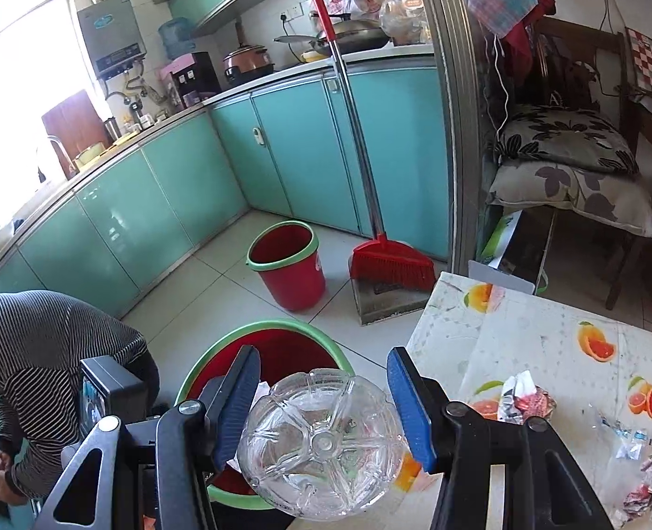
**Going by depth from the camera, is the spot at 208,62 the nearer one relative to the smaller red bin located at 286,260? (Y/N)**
N

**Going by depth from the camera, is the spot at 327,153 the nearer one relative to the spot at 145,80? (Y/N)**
Y

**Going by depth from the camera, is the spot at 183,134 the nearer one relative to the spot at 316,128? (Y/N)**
N

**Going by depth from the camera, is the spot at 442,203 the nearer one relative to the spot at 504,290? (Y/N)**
N

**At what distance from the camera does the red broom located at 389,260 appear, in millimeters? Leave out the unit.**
903

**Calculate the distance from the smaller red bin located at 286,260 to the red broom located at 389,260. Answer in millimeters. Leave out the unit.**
321

